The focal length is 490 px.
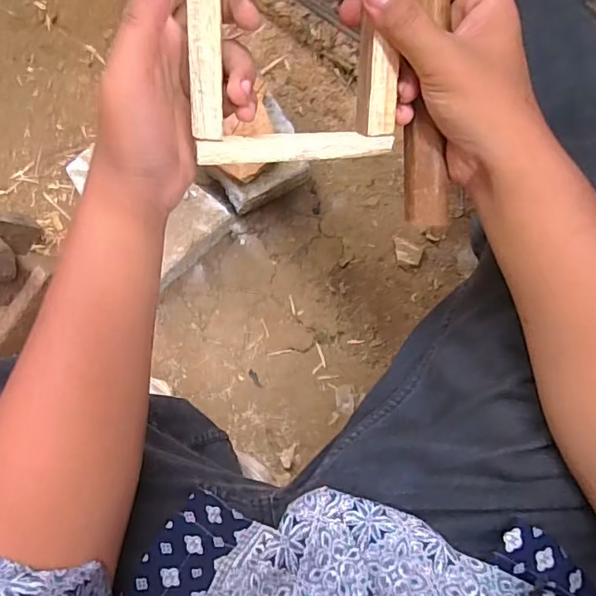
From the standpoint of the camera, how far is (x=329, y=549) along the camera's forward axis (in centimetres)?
30.0

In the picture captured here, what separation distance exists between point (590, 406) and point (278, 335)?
443 mm

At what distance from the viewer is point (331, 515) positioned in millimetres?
306

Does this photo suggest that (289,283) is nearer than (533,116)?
No

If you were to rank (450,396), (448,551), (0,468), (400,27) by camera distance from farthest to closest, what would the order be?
(450,396) → (448,551) → (400,27) → (0,468)

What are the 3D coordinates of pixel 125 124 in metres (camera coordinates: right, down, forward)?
(-0.091, -0.091, 0.246)

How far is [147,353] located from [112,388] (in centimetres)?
3.3

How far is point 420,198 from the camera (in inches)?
12.86

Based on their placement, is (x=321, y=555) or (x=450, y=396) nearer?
(x=321, y=555)

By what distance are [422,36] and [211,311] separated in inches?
19.77

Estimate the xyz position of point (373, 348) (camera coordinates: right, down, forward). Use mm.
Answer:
(100, 67, 695)

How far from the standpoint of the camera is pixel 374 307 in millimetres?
698

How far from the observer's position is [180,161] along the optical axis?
300 millimetres

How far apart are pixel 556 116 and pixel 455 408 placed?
0.27 metres

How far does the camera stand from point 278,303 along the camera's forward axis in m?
0.70

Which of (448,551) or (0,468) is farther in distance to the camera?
(448,551)

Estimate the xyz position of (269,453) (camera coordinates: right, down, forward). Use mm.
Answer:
(-42, 212, 691)

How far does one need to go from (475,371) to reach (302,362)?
13.23 inches

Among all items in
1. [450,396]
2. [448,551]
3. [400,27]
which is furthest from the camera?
[450,396]

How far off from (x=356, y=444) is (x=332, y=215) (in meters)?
0.38

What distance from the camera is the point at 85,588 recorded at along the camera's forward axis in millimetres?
242

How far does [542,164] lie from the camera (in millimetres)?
287

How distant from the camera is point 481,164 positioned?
0.982ft
